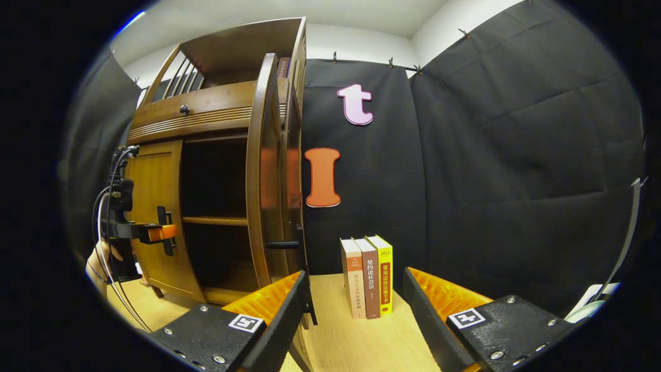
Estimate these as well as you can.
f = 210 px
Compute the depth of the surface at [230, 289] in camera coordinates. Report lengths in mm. About 526 mm.
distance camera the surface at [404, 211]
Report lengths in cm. About 102.1 cm.
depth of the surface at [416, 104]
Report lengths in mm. About 1121 mm.
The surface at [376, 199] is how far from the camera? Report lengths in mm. About 1021 mm.
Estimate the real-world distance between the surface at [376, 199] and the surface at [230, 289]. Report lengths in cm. About 82.7 cm.
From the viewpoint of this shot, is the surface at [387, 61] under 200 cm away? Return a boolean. True
